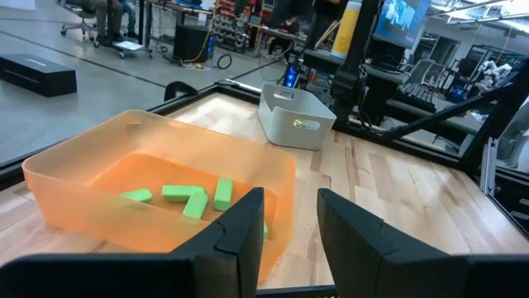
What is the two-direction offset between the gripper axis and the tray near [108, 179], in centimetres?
Left by 20.5 centimetres, down by 8.7 centimetres.

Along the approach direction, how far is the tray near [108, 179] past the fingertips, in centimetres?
19.8 centimetres.

